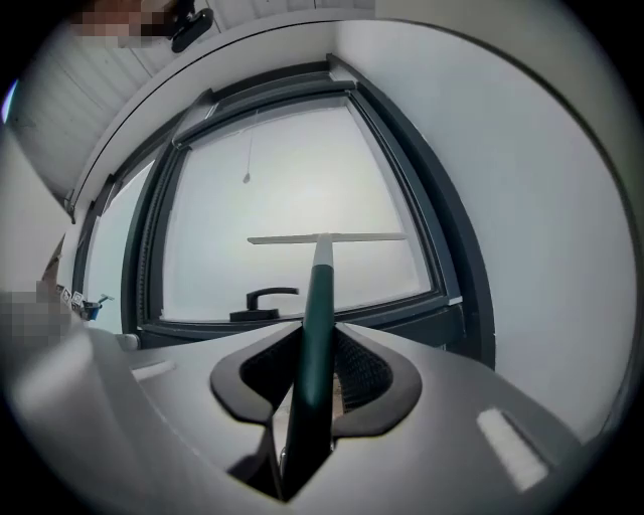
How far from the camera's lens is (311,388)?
67 millimetres

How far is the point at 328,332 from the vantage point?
9.5 cm

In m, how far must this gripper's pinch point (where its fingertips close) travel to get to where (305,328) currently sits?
0.011

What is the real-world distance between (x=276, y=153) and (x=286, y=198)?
0.200 meters

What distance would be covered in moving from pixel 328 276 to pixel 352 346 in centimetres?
5.8

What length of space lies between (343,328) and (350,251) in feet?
0.868

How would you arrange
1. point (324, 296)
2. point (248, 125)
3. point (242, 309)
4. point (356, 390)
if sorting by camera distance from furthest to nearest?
point (248, 125)
point (242, 309)
point (324, 296)
point (356, 390)

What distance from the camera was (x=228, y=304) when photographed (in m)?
0.339

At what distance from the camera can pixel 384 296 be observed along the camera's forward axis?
314 millimetres

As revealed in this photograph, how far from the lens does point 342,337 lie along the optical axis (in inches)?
3.38

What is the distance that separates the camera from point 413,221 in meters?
0.298

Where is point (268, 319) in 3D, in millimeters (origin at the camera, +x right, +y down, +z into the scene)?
(-106, 131, 282)

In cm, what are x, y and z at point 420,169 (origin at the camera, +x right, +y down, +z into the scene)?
(22.0, -18.8, 28.0)

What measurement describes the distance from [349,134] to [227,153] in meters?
0.464

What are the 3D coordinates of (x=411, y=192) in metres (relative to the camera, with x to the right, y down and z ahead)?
(0.192, -0.131, 0.286)

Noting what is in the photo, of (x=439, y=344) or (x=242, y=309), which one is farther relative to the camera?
(x=242, y=309)

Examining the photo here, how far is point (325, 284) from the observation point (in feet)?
0.383

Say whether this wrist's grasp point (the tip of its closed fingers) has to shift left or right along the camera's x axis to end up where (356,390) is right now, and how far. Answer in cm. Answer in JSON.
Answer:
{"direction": "right", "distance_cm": 2.7}

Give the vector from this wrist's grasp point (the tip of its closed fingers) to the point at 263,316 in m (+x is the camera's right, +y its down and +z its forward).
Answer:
(-0.110, 0.074, 0.179)

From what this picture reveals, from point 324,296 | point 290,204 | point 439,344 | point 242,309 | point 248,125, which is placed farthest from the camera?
point 248,125

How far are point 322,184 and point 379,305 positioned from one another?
330 millimetres

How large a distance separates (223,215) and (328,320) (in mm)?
452

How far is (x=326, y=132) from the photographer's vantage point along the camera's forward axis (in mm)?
450

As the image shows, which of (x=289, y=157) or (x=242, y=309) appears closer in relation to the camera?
(x=242, y=309)

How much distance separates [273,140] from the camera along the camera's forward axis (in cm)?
46.5

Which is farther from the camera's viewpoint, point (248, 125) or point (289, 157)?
point (248, 125)

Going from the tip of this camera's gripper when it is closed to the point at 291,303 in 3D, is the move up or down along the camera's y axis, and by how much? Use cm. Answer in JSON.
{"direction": "down", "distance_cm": 5.7}
